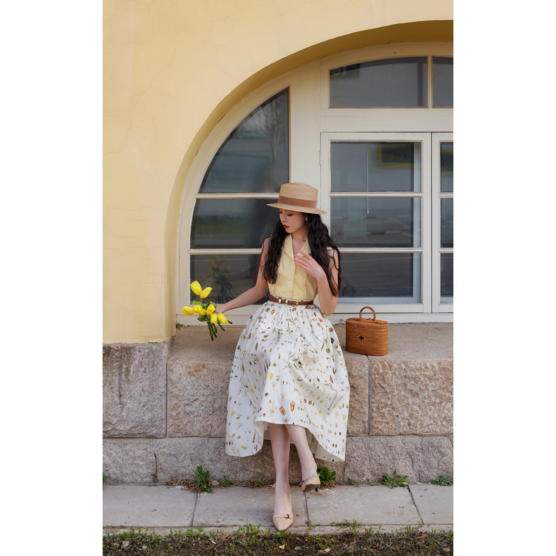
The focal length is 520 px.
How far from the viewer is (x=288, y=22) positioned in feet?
9.92

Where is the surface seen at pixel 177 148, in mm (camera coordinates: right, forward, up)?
(-585, 3023, 753)

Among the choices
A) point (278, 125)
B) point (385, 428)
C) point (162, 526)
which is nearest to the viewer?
point (162, 526)

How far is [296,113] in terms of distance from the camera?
3559 millimetres

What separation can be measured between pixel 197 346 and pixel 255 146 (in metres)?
1.43

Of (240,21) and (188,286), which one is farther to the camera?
(188,286)

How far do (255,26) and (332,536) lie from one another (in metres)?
2.77

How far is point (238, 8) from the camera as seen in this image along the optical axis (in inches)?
118

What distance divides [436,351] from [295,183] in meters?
1.30

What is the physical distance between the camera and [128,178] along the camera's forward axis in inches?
119

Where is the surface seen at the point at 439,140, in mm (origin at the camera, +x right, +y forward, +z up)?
(1132, 3639, 962)

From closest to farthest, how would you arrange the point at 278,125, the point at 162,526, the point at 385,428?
1. the point at 162,526
2. the point at 385,428
3. the point at 278,125

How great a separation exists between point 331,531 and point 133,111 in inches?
97.9

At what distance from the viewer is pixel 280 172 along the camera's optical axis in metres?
3.61

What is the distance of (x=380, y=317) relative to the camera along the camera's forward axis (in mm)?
3674

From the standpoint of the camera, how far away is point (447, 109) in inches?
143

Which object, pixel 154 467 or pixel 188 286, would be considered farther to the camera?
pixel 188 286

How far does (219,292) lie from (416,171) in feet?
5.40

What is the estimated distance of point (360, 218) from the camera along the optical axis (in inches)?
146

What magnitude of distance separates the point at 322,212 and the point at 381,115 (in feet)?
3.79

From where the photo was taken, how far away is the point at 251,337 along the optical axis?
9.37 feet

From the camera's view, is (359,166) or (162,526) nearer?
(162,526)

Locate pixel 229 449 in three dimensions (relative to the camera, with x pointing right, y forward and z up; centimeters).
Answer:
(-27, 281, -93)
